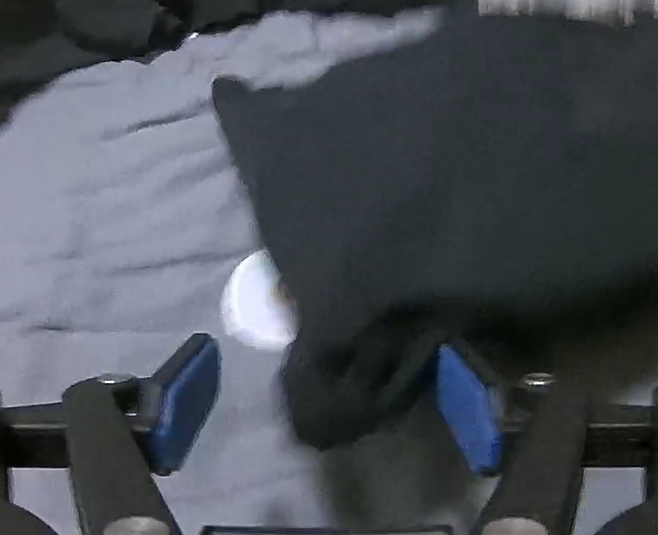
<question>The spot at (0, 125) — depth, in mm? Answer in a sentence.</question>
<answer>Seen from the camera, the spot at (0, 125) lies at a depth of 464 millimeters.</answer>
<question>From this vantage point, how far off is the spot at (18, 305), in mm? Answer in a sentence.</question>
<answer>The estimated depth of the spot at (18, 305) from the camera is 307 millimeters.</answer>
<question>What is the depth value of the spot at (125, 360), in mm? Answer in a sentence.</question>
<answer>The camera's distance to the spot at (125, 360) comes out to 274 millimeters.</answer>
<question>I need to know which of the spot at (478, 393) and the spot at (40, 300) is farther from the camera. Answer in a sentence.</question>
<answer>Between the spot at (478, 393) and the spot at (40, 300), the object deeper in the scene is the spot at (40, 300).</answer>
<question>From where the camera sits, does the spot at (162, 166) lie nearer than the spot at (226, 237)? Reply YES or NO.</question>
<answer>NO</answer>
